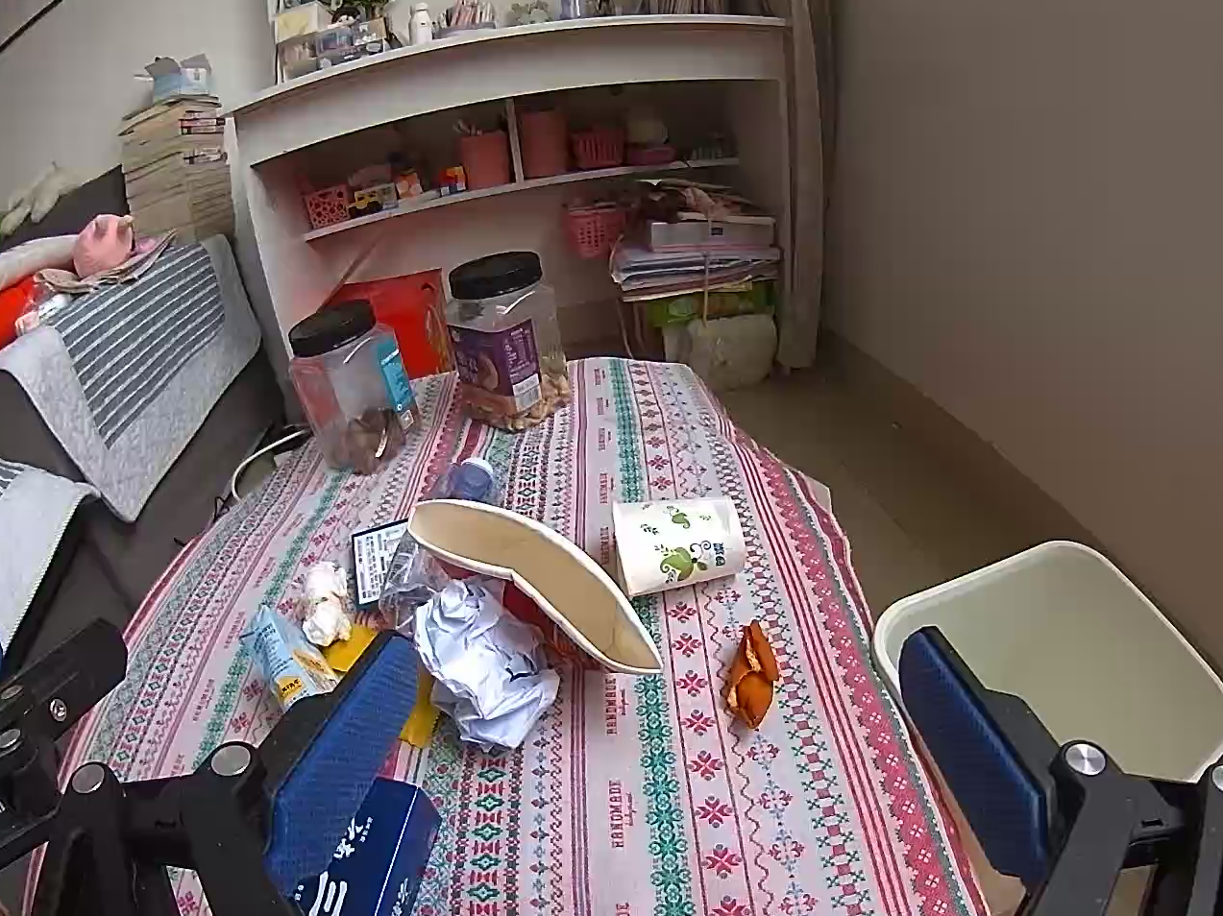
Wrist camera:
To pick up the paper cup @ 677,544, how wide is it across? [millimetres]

Probably around 59 millimetres.

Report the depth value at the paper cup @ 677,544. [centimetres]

It's roughly 37.8 centimetres from the lens.

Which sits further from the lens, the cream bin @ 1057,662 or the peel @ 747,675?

The cream bin, by depth.

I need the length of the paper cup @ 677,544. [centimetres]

About 8.4 centimetres.

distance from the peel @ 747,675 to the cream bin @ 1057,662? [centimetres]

Around 31.5 centimetres, point to point.

